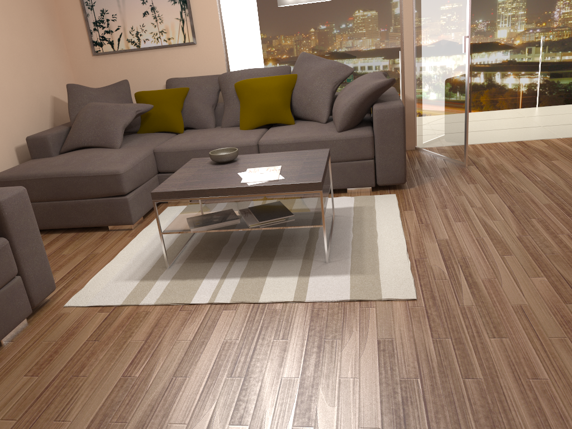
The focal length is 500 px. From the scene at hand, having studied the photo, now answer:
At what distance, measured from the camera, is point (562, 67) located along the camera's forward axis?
8.28 m

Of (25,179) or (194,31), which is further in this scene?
(194,31)

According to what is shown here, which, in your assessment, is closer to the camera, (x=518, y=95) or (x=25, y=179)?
(x=25, y=179)

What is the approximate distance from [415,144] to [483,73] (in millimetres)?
4175

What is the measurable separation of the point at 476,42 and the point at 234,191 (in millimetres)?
7333

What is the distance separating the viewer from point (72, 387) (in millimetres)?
2305

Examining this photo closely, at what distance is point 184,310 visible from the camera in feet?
9.38

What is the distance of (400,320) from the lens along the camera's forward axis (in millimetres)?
2530

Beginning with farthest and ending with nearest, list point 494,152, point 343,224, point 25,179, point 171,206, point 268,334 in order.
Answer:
1. point 494,152
2. point 171,206
3. point 25,179
4. point 343,224
5. point 268,334

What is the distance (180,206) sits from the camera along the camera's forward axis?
15.3 feet

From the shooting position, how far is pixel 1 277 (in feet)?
8.78

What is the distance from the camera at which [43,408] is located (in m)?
2.19

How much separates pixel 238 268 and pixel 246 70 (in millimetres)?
2693

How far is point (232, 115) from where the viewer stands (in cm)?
511

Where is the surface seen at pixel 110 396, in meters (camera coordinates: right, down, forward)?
(-0.79, 0.82, 2.22)

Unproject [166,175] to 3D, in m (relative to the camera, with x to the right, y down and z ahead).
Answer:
(-1.12, -0.37, 4.66)

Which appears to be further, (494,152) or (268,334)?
(494,152)

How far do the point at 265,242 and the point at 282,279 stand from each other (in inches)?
23.8

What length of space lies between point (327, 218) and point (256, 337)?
1614 mm

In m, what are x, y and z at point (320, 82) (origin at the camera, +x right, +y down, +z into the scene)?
(0.33, -1.25, 4.70)

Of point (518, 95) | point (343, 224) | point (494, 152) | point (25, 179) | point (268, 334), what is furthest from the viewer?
point (518, 95)

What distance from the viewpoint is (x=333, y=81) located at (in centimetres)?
468

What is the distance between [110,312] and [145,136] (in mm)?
2555
